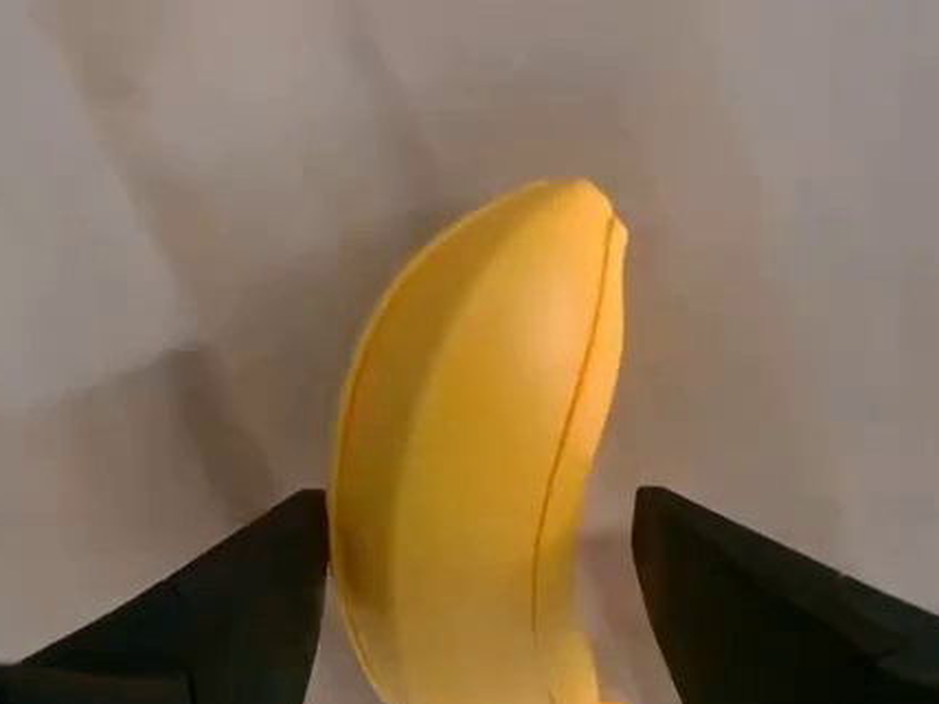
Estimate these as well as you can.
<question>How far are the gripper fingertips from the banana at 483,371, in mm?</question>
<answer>29 mm.</answer>
